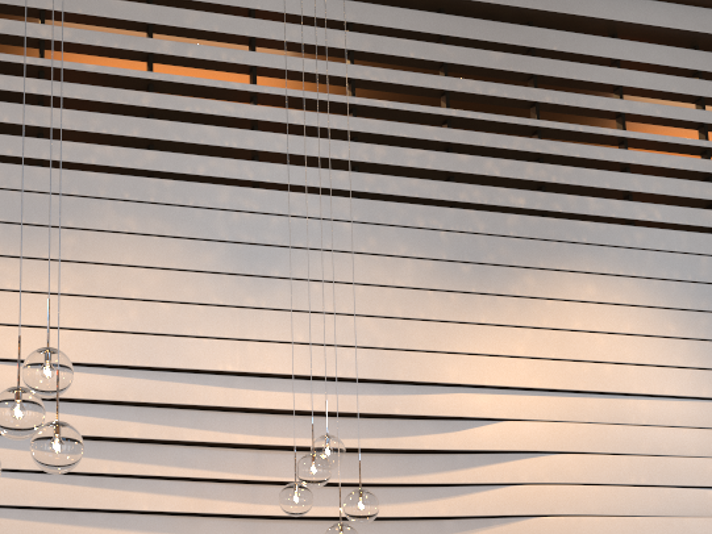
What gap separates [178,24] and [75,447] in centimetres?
370

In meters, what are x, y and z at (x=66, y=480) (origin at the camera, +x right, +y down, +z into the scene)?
(-1.47, 1.07, 5.72)

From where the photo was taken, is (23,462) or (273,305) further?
(273,305)

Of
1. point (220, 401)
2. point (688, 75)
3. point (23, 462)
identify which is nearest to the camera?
point (23, 462)

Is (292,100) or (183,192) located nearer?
(183,192)

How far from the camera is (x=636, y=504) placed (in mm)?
6695

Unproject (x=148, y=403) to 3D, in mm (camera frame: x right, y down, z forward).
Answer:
(-1071, 693, 5911)

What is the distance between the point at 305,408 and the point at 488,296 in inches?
51.1

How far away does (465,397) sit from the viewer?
6.55 metres

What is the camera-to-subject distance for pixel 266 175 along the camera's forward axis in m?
6.50

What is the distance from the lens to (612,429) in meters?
6.80

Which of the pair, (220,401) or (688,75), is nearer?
(220,401)

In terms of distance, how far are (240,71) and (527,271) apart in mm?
2005

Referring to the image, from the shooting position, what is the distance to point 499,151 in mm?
7191

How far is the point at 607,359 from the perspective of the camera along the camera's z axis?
273 inches

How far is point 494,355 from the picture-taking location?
22.0 ft

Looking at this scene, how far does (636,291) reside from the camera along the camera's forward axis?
716 centimetres

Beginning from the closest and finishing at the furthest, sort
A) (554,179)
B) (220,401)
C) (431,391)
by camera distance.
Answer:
(220,401), (431,391), (554,179)

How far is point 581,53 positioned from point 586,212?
1.08 m

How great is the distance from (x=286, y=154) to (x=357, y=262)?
28.4 inches

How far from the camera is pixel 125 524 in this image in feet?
19.2

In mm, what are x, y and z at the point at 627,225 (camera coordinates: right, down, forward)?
(1610, -227, 7286)

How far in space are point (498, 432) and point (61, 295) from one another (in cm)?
253
